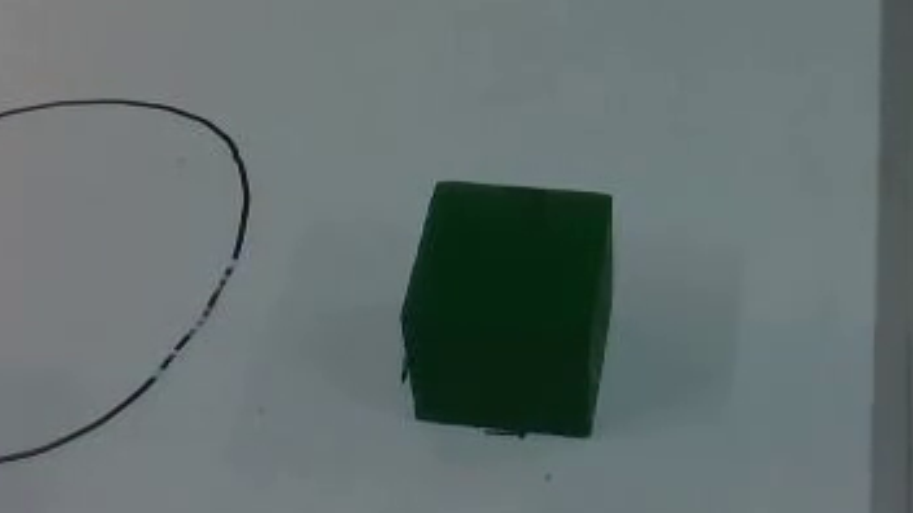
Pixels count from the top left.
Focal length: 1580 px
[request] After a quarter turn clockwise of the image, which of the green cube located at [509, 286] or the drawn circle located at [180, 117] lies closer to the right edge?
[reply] The drawn circle
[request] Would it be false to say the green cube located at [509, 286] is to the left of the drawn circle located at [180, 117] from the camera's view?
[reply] Yes
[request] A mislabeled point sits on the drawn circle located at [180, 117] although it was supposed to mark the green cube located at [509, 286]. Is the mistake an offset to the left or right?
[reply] Left
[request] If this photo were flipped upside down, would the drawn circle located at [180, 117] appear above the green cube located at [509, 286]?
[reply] No
